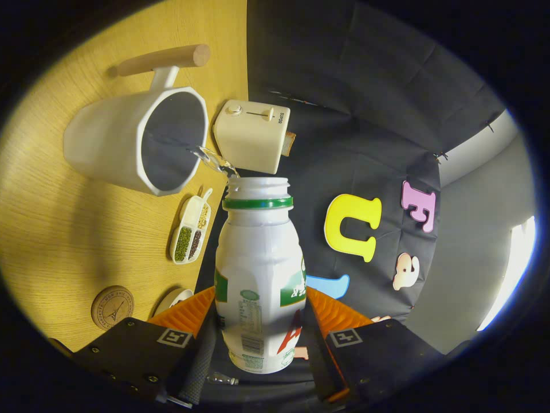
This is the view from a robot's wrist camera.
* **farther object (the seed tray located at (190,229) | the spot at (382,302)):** spot at (382,302)
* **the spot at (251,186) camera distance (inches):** 4
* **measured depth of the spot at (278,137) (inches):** 14
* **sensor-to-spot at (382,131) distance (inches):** 33
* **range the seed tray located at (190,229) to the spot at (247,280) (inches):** 12
